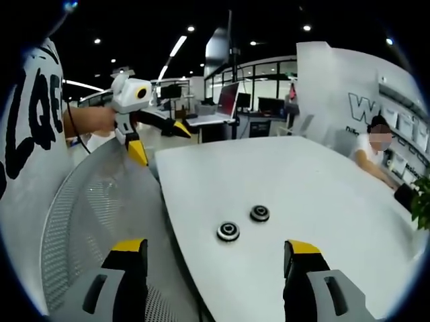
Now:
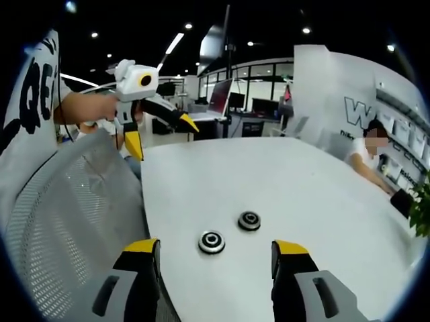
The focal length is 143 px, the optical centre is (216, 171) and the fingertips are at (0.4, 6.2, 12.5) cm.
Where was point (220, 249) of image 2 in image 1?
[235, 237]
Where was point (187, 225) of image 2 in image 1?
[205, 218]
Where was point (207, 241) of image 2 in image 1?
[224, 230]
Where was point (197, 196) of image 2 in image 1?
[212, 193]
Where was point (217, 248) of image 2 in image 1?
[233, 236]
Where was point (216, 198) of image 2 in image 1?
[229, 194]
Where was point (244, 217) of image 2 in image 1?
[255, 209]
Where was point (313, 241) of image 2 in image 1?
[318, 232]
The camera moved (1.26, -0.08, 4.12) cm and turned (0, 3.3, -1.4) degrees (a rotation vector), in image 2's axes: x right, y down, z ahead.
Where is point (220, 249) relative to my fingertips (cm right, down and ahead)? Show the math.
In image 1: (235, 237)
Lens distortion: too large to triangulate
Depth by eye ~ 19.4 cm
Right of the camera ~ 0.6 cm
Down from the camera ~ 12.0 cm
From the fingertips = (right, down, depth) - fingertips = (0.6, 12.0, 19.4) - (0.4, 6.2, 12.5) = (0.2, 5.8, 6.9) cm
Between the fingers? no
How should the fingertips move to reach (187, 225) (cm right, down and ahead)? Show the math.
In image 1: (205, 218)
Lens distortion: small
With the camera's turn undone = (205, 218) rotated by (0, -3.3, 1.4) degrees = (196, 218)
Parallax in x = 196 - 187 = 9 px, too small to triangulate
Depth by eye ~ 25.0 cm
Right of the camera ~ -5.5 cm
Down from the camera ~ 10.2 cm
From the fingertips = (right, down, depth) - fingertips = (-5.5, 10.2, 25.0) - (0.4, 6.2, 12.5) = (-5.9, 4.0, 12.5) cm
Between the fingers? no
